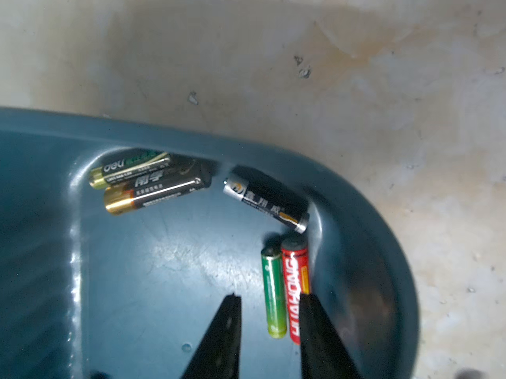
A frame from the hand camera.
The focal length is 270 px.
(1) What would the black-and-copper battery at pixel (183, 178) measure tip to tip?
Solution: 1.9 inches.
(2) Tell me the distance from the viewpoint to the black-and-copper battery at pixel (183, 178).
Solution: 4.8 inches.
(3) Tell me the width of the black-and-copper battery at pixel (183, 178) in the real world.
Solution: 0.5 inches.
